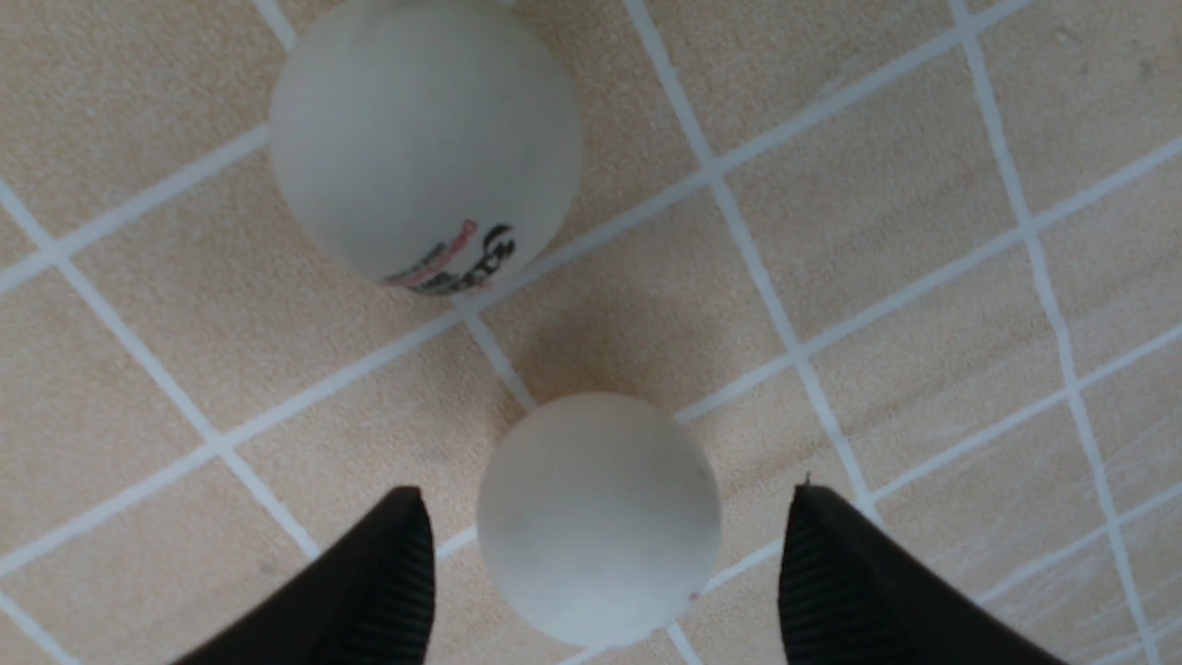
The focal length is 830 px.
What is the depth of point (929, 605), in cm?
8.4
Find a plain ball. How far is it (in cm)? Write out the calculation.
Pixel: (599, 517)
Edge pixels: (476, 520), (721, 520)
Size in the image = 721 - 476 = 245 px
Actual size ~ 3.8 cm
Distance = focal length * actual size / size in the image = 830 * 3.8 / 245 = 12.9 cm
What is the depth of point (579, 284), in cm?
14.4
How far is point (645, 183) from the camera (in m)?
0.14
